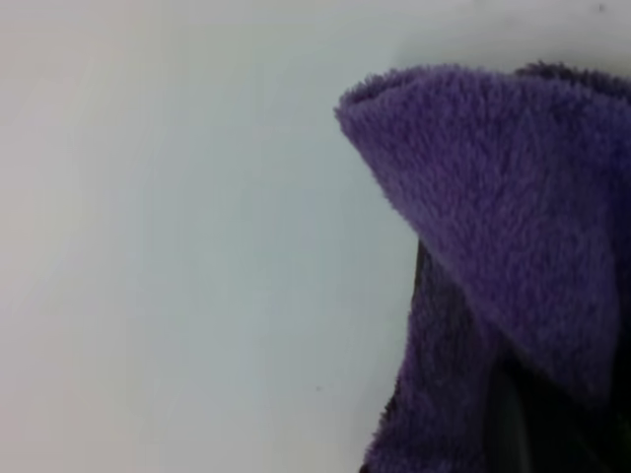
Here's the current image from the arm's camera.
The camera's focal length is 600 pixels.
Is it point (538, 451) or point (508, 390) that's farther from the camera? point (508, 390)
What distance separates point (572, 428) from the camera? ~9.8 centimetres
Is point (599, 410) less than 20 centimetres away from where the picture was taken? yes
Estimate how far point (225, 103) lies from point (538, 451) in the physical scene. ~11.9 centimetres
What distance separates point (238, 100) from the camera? ~16.6 centimetres
